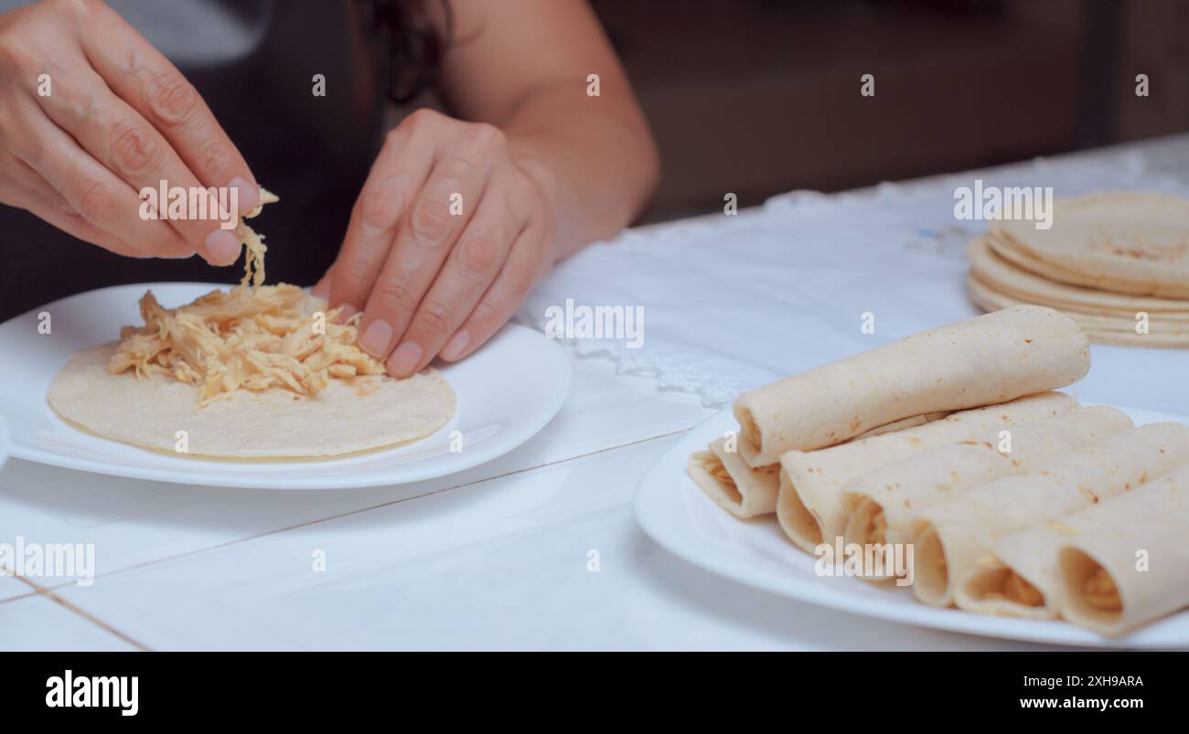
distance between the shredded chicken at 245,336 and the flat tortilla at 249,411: 5.6 centimeters
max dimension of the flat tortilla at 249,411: 14.8 centimeters
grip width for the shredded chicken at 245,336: 10.3 centimeters
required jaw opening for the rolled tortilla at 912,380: 2.4 centimeters
